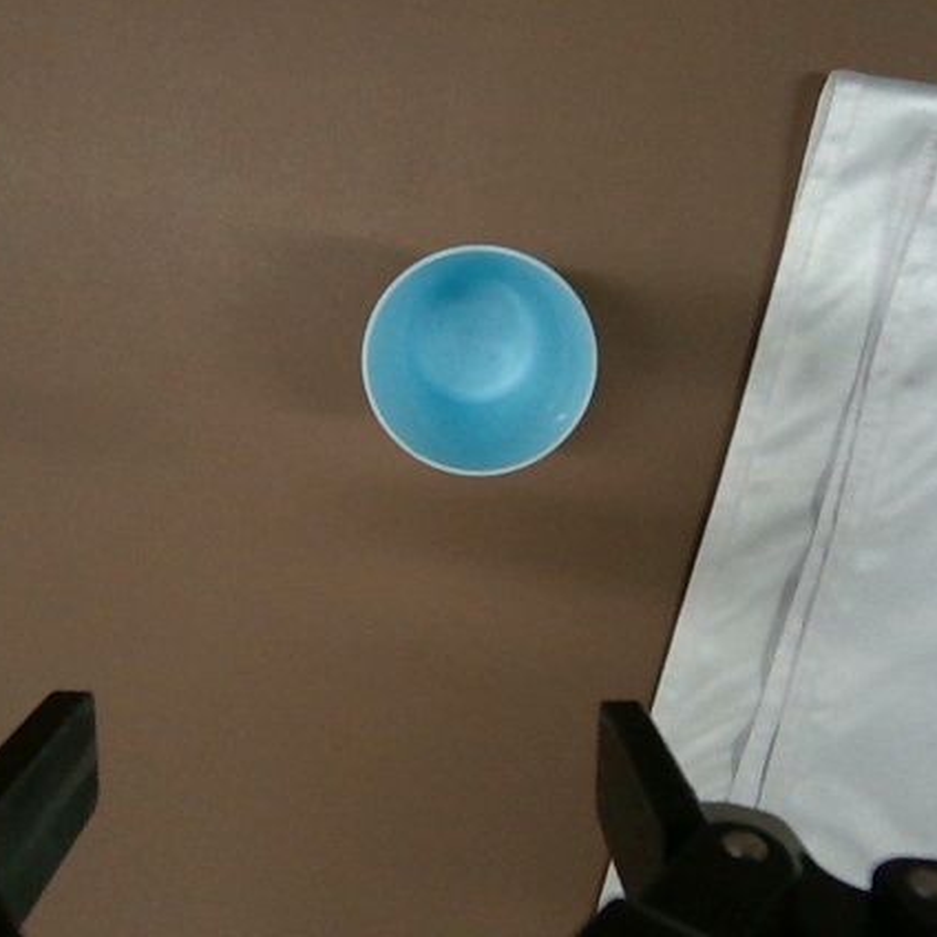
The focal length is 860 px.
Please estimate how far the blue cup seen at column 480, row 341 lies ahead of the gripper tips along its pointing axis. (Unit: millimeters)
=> That'd be 206mm.
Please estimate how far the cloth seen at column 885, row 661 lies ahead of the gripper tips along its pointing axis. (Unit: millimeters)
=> That'd be 206mm.
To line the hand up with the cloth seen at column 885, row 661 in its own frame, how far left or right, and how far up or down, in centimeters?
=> The gripper should go 22cm to the right and 6cm down.
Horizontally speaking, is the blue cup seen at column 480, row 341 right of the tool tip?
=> yes
